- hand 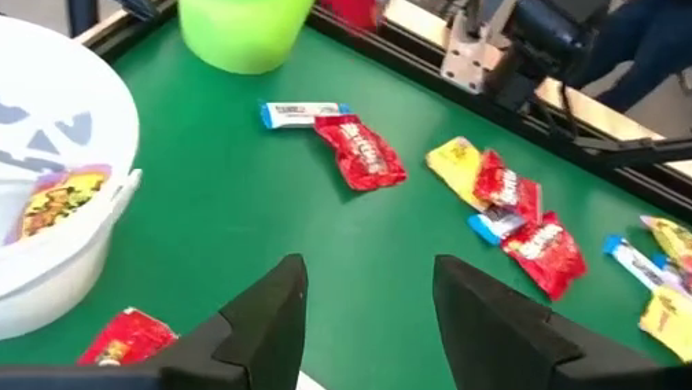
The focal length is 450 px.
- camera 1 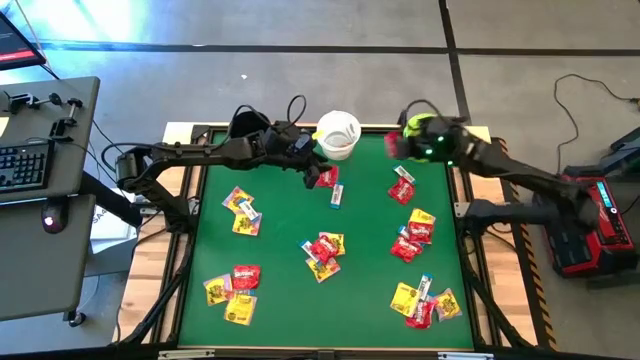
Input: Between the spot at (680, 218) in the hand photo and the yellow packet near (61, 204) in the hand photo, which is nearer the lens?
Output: The yellow packet near (61, 204) in the hand photo
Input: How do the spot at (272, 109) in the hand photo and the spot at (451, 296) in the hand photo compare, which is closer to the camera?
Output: The spot at (451, 296) in the hand photo
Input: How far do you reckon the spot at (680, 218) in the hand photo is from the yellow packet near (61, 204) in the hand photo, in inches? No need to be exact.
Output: About 26 in
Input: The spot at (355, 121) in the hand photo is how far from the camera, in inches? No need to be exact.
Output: About 17 in
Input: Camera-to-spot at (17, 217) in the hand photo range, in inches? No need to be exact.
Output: About 11 in
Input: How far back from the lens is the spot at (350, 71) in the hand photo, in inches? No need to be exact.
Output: About 20 in
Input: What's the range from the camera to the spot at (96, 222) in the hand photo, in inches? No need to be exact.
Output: About 7 in
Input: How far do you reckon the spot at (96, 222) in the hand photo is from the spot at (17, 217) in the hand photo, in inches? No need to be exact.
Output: About 5 in
